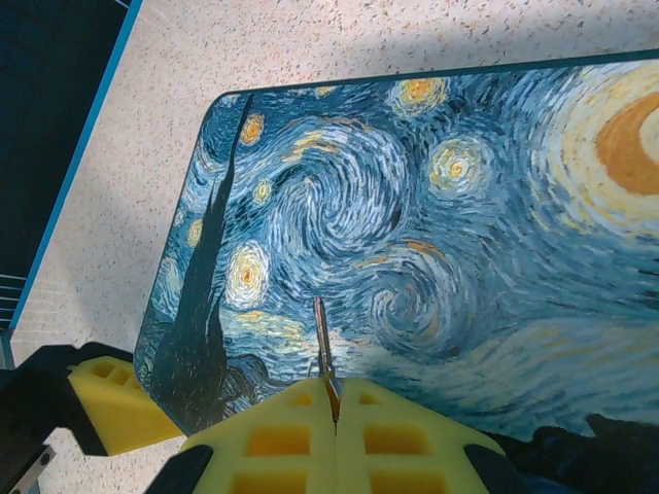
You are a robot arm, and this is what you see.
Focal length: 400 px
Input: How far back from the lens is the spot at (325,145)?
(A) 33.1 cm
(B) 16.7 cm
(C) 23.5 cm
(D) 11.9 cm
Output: D
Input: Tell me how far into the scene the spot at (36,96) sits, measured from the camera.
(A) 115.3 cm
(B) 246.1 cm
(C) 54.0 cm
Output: C
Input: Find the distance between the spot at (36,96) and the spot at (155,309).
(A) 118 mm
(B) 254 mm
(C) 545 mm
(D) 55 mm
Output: C
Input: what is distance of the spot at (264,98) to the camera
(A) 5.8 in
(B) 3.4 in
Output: A
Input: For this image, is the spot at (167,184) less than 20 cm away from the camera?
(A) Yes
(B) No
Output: B
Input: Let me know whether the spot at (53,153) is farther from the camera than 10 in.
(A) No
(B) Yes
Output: B
